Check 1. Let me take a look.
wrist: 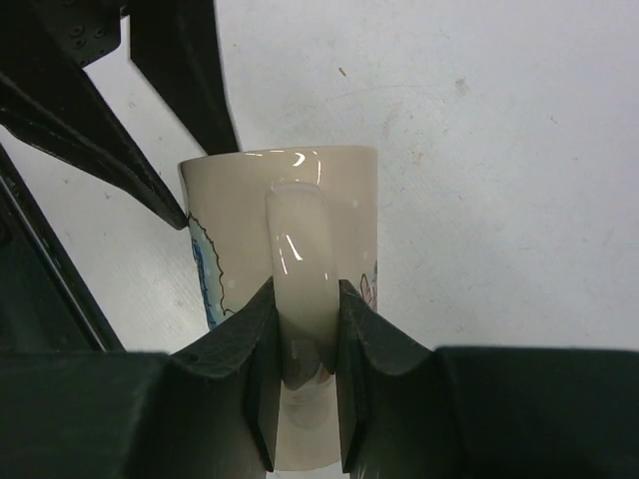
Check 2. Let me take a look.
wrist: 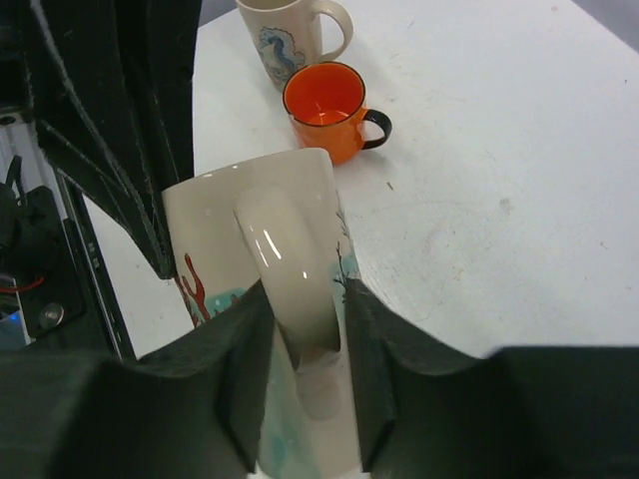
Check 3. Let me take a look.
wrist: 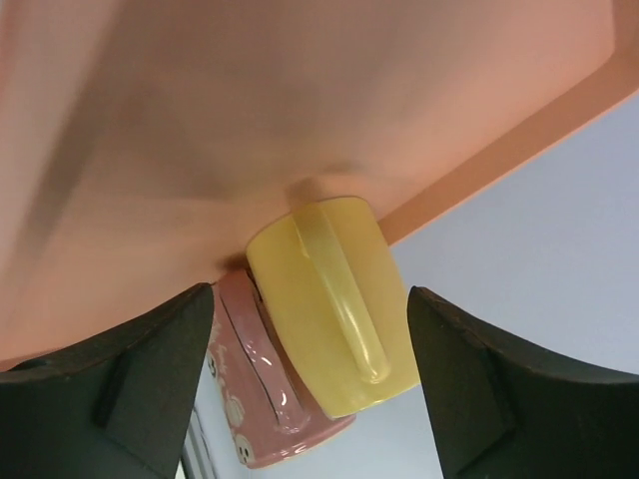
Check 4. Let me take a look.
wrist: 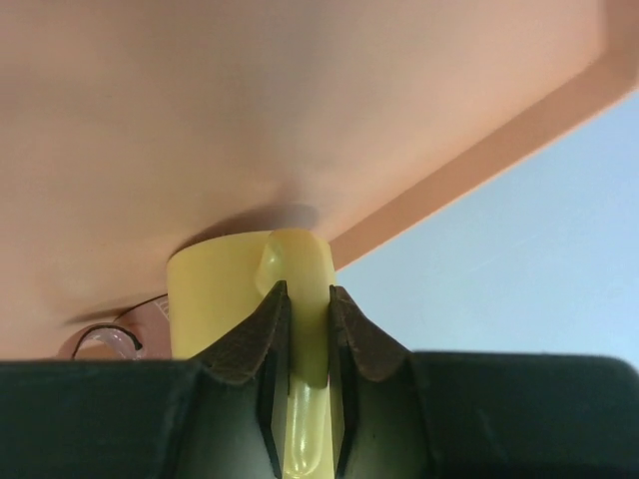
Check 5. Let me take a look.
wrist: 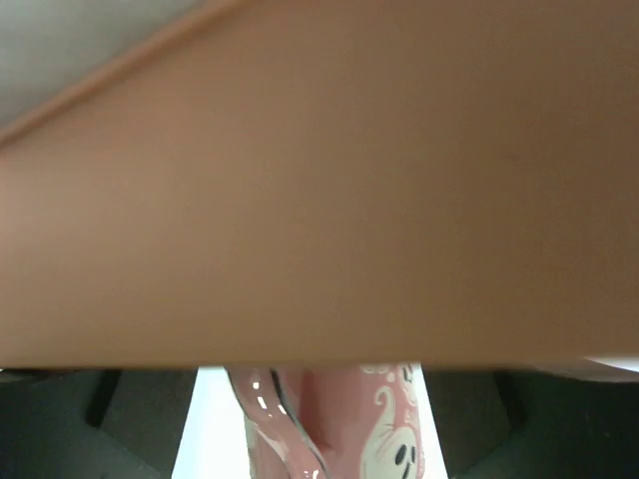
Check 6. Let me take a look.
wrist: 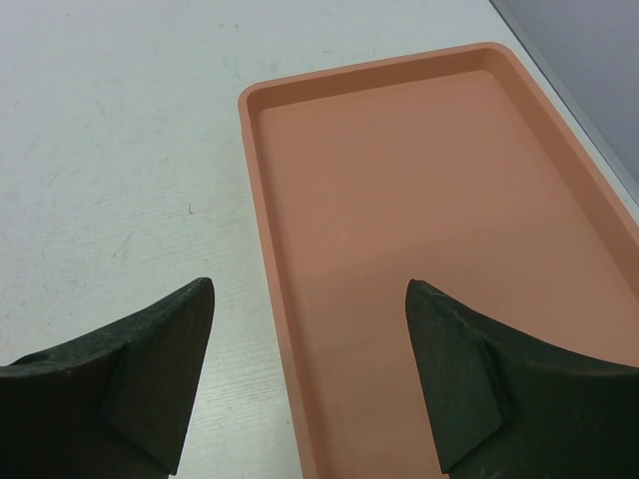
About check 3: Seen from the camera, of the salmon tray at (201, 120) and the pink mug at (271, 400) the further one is the pink mug.
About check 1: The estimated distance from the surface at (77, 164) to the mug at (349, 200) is 114 millimeters.
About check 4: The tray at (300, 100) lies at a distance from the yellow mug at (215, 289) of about 81 millimeters.
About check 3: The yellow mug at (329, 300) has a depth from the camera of 179 millimeters.
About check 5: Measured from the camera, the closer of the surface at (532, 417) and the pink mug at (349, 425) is the surface at (532, 417).
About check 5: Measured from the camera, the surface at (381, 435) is 159 millimeters away.
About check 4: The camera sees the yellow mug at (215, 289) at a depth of 154 millimeters.
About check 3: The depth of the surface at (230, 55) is 99 millimeters.
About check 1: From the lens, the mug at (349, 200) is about 154 millimeters away.
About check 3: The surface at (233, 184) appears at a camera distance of 159 millimeters.
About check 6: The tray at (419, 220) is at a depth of 273 millimeters.
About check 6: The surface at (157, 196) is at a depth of 316 millimeters.
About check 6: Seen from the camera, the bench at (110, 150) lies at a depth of 340 millimeters.
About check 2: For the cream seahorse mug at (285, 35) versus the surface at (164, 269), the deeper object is the cream seahorse mug at (285, 35).
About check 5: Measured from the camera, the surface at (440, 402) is 106 millimeters away.
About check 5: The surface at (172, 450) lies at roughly 102 millimeters from the camera.
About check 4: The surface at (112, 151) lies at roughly 99 millimeters from the camera.
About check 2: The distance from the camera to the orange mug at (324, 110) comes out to 495 millimeters.
